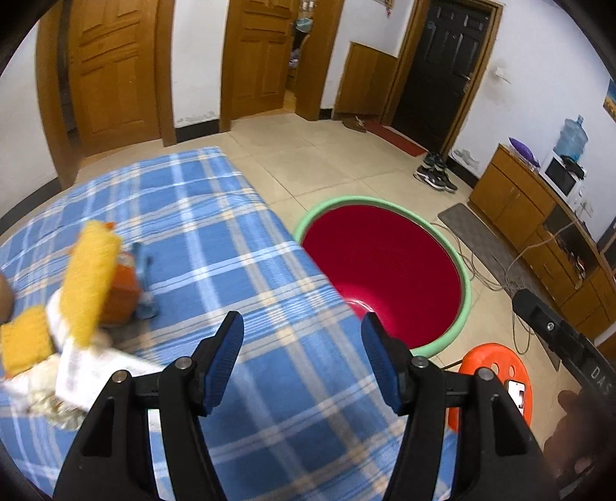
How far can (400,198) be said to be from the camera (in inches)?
53.90

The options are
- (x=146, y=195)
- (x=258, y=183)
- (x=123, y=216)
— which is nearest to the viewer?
(x=123, y=216)

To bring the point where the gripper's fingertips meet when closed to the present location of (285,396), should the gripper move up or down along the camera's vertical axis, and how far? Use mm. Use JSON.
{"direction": "down", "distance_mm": 69}

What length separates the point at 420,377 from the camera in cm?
6.5

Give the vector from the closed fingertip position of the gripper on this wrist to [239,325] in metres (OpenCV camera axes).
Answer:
(-0.033, 0.001, -0.018)

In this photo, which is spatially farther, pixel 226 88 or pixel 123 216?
pixel 226 88

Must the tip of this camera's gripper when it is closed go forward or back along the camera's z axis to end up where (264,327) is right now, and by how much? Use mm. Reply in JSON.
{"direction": "forward", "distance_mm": 55}

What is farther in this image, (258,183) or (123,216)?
(258,183)

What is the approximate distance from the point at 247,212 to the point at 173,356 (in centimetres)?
17.4

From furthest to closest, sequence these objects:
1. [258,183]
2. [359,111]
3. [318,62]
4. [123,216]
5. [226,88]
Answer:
[359,111], [318,62], [226,88], [258,183], [123,216]

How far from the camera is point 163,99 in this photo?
113.3 centimetres

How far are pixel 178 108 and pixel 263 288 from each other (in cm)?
169.3

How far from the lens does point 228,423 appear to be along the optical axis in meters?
0.131

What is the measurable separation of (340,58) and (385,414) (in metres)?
2.407

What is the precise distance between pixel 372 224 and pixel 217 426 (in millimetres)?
344

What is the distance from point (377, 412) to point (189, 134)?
6.197 ft

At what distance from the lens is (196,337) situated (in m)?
0.168

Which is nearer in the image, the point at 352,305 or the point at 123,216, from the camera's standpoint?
the point at 123,216

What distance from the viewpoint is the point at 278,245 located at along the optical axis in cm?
24.2

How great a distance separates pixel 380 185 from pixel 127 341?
1.514 metres

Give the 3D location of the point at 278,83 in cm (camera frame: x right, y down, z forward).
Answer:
(-26.2, -170.9, 190.3)

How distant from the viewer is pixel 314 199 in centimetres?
121.2

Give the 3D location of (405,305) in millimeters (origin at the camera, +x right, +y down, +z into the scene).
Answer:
(191, 96, 418)

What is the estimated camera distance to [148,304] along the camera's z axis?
0.537 feet

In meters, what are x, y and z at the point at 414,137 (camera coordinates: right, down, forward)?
(1.254, -1.349, 2.261)

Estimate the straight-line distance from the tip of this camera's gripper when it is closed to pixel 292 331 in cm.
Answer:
6.4

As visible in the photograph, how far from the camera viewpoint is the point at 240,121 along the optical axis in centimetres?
177.6
